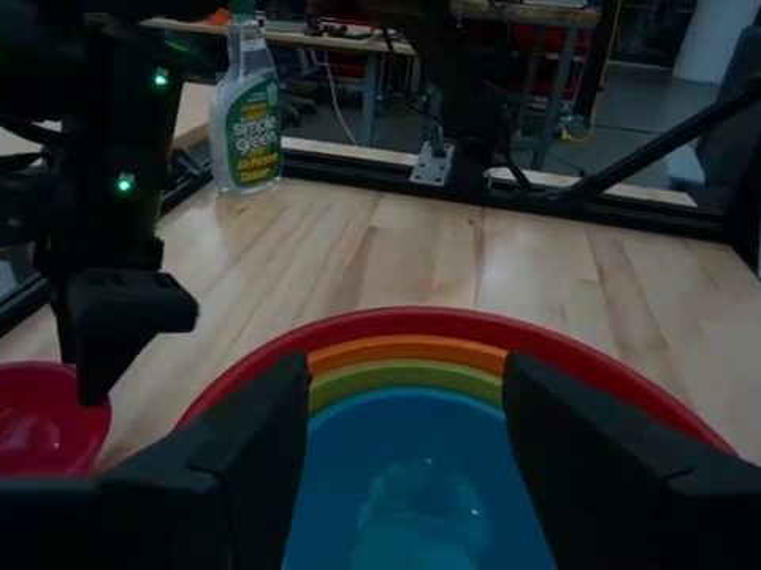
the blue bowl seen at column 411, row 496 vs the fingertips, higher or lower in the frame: lower
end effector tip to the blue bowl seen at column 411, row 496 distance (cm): 20.1
